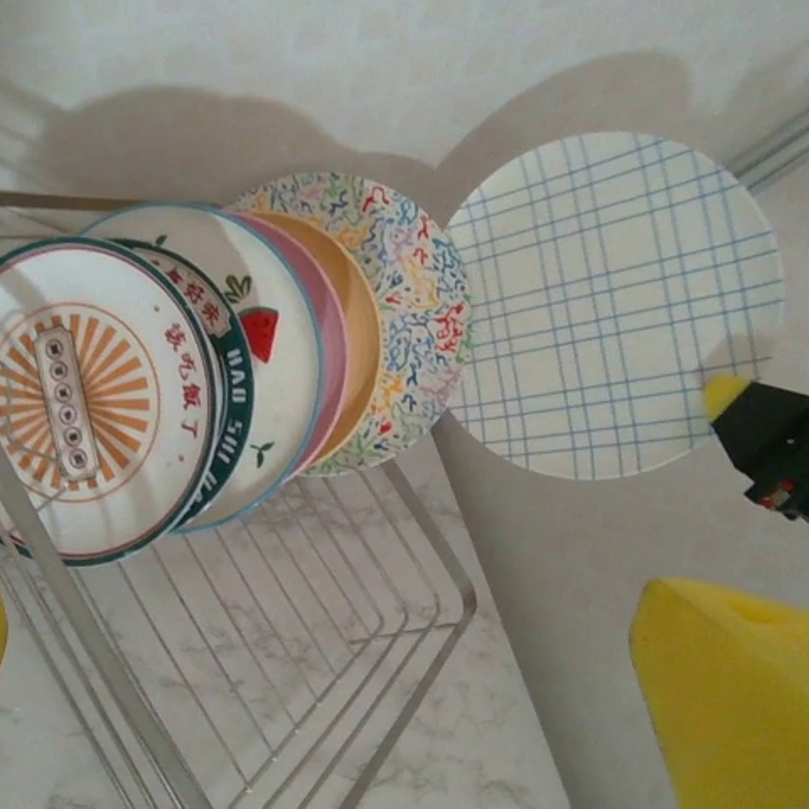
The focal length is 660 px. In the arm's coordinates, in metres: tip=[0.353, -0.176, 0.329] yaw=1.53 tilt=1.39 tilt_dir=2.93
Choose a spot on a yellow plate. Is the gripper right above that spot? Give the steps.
Yellow plate: pixel (342, 270)
Where the gripper would land: left of the image
Gap right in the image ≈ 0.117 m
Gap up in the image ≈ 0.336 m
Image right, in the arm's axes = (cos(yaw), sin(yaw)) = (cos(1.53), sin(1.53)) = (0.041, 0.999)
Image up, in the arm's axes = (-sin(yaw), cos(yaw)) = (-0.999, 0.041)
Move = gap right × image right + gap up × image up = 0.117 × (0.041, 0.999) + 0.336 × (-0.999, 0.041) = (-0.331, 0.131) m
Goal = tip + move = (0.353, -0.176) + (-0.331, 0.131) = (0.022, -0.045) m
Length of the move = √((-0.331)² + 0.131²) = 0.356 m
Lined up (within 0.02 m)? 0.356 ≥ 0.02, so no
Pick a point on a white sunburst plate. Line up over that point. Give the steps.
White sunburst plate: pixel (81, 349)
Where the gripper would land: left of the image
Gap right in the image ≈ 0.002 m
Gap up in the image ≈ 0.236 m
Image right, in the arm's axes = (cos(yaw), sin(yaw)) = (cos(1.53), sin(1.53)) = (0.041, 0.999)
Image up, in the arm's axes = (-sin(yaw), cos(yaw)) = (-0.999, 0.041)
Move = gap right × image right + gap up × image up = 0.002 × (0.041, 0.999) + 0.236 × (-0.999, 0.041) = (-0.236, 0.012) m
Goal = tip + move = (0.353, -0.176) + (-0.236, 0.012) = (0.117, -0.164) m
Length of the move = √((-0.236)² + 0.012²) = 0.236 m
Lined up before moving (within 0.02 m)? 0.236 ≥ 0.02, so no
